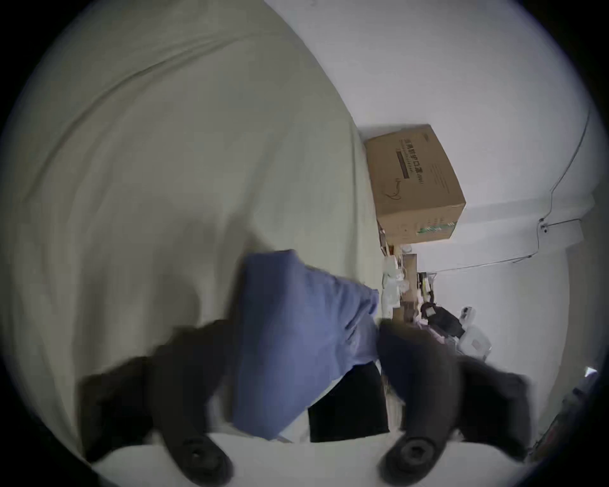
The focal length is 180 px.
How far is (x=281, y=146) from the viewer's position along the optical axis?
0.705ft

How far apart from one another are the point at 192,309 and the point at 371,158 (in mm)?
1176

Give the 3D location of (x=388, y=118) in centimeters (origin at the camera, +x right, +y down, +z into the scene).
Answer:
(51.8, -77.8, 86.0)

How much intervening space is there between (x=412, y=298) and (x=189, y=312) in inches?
76.35

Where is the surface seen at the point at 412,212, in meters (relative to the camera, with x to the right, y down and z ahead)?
(0.540, -0.160, 0.798)

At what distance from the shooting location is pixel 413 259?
5.491 ft

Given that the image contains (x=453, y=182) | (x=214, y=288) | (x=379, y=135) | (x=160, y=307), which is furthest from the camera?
(x=379, y=135)

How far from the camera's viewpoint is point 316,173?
29.6 cm

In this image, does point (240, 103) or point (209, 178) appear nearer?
point (209, 178)

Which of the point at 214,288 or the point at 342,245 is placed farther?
the point at 342,245

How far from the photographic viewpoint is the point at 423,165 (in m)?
0.804

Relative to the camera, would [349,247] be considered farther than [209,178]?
Yes

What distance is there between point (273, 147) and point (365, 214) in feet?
1.567

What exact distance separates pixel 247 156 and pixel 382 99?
1.049m

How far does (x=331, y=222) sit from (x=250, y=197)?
0.187 metres

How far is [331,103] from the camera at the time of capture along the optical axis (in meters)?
0.527

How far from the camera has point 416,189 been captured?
80.1 centimetres

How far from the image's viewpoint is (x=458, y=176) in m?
1.146

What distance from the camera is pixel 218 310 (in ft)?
0.383

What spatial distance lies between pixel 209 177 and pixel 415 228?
110.9 cm

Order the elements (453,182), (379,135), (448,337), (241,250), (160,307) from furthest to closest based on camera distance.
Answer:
(379,135), (453,182), (448,337), (241,250), (160,307)

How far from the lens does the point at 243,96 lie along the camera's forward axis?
0.160 metres

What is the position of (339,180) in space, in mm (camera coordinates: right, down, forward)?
(80, -148, 400)
